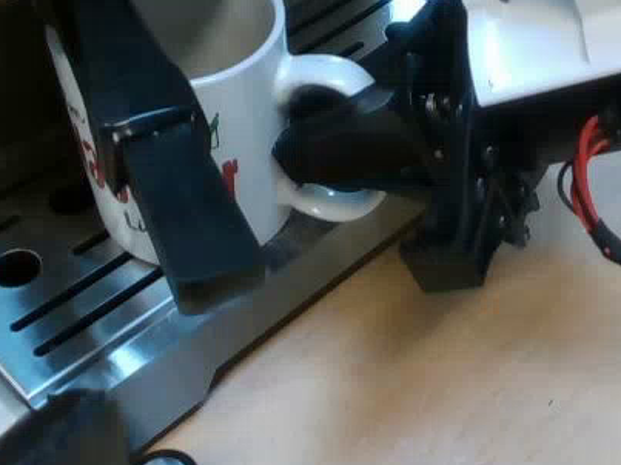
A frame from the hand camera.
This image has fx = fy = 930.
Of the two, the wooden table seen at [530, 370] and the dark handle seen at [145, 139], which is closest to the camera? The dark handle.
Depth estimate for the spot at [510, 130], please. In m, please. 0.29 m.
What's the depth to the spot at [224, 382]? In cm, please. 41 cm.
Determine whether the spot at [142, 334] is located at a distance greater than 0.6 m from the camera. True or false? False.
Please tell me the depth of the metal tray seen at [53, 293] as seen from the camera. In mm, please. 374 mm.
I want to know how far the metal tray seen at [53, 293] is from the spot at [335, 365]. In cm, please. 12 cm.
